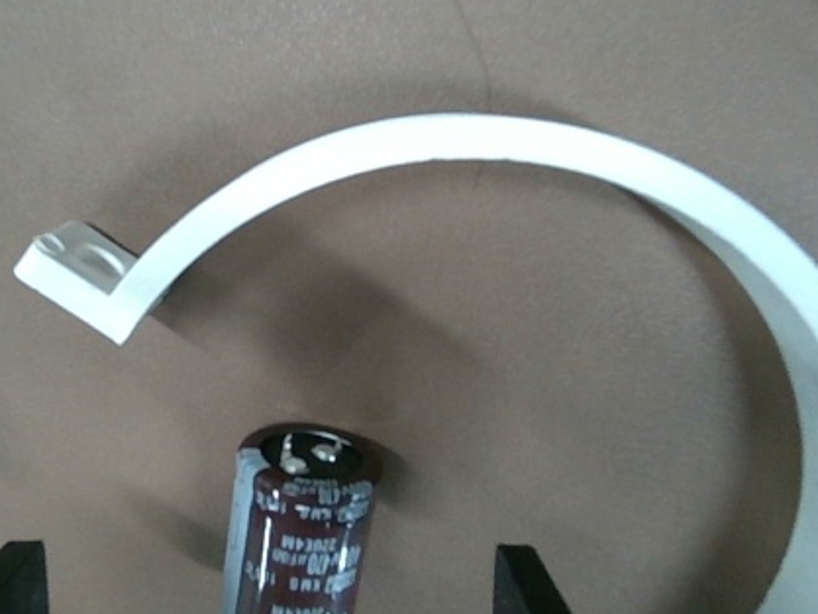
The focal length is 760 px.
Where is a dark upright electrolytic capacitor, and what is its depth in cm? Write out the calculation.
Pixel: (303, 556)
Endpoints: (228, 541), (360, 565)
Size in the image = sqrt((360 - 228)^2 + (565 - 541)^2) = 134 px
Actual size: about 2.7 cm
Depth = focal length * actual size / size in the image = 760 * 2.7 / 134 = 15.3 cm
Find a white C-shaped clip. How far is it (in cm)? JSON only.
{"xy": [528, 144], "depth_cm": 12.7}
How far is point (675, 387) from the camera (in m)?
0.159
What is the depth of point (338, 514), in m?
0.149
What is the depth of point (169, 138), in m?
0.158
